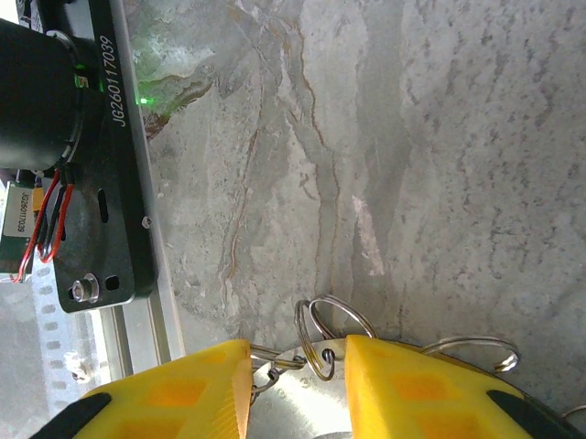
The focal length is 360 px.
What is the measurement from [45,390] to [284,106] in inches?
8.89

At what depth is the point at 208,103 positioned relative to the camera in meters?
0.136

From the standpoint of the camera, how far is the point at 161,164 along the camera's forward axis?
15.1 cm

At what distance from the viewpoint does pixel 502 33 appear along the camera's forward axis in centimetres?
8.3

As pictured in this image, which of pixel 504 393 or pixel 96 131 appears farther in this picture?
pixel 96 131

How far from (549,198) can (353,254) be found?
5.0 cm

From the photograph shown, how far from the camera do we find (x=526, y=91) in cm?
8.1

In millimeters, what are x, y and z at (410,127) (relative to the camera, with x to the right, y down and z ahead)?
(31, -25, 95)

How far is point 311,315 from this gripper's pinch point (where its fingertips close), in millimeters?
21

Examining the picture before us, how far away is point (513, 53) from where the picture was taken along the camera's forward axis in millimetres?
82

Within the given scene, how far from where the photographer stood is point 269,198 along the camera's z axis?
121mm

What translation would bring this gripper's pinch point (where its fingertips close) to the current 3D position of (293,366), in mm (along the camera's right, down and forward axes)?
(-1, 13, 24)

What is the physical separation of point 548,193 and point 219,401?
0.267ft

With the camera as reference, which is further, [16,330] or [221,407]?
[16,330]

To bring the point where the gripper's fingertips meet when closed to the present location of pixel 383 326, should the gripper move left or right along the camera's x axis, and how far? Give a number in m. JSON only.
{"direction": "right", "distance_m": 0.024}

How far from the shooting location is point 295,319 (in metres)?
0.117

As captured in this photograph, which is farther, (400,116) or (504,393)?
(400,116)

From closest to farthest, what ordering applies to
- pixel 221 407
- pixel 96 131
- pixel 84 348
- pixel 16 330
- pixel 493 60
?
pixel 221 407 < pixel 493 60 < pixel 96 131 < pixel 84 348 < pixel 16 330

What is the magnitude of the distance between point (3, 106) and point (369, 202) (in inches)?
5.39

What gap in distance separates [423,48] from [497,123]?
2.8 centimetres

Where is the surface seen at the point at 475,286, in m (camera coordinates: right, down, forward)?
(0.045, 0.017, 0.088)

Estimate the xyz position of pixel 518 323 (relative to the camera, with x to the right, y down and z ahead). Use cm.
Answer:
(5.3, 2.4, 8.3)

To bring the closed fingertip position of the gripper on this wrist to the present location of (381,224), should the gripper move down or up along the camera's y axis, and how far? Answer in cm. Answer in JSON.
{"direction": "up", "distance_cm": 3.4}

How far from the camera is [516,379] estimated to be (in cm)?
8.3

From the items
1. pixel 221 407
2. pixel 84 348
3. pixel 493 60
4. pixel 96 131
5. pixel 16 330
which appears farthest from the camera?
pixel 16 330

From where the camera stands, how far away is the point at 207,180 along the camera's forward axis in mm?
137

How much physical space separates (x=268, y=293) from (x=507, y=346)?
71 millimetres
